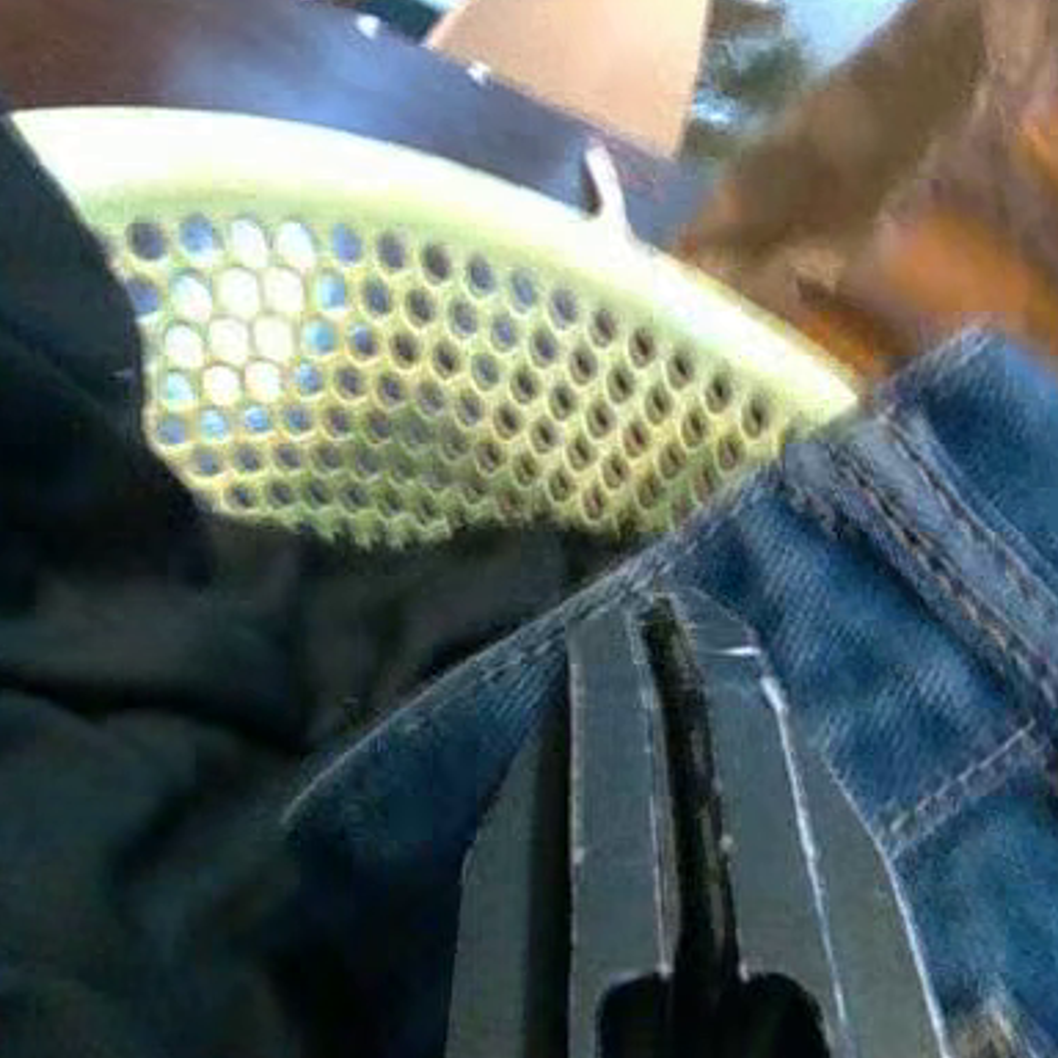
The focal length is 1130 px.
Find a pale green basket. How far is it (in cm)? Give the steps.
Location: (403, 348)
Edges: (368, 543), (457, 165)
Apparent size = √((457 − 368)² + (543 − 165)²) = 388 px
True size ≈ 9.8 cm
Depth = focal length × true size ÷ apparent size = 1130 × 9.8 ÷ 388 = 28.5 cm
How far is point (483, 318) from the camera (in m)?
0.287
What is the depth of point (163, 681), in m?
0.179
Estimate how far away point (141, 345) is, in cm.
18.8
